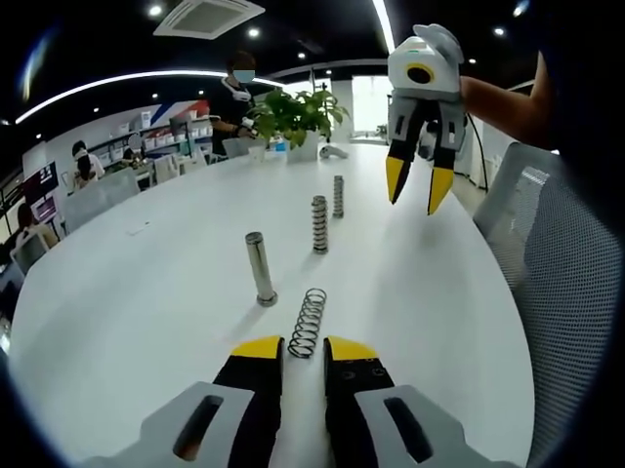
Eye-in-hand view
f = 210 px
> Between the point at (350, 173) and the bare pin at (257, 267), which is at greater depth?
the point at (350, 173)
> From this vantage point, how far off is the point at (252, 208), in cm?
~34.1 cm
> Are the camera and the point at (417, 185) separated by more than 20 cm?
yes
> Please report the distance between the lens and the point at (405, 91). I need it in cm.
~16.0 cm
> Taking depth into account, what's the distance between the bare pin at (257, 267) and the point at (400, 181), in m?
~0.159 m
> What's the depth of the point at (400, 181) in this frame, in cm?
~18.9 cm
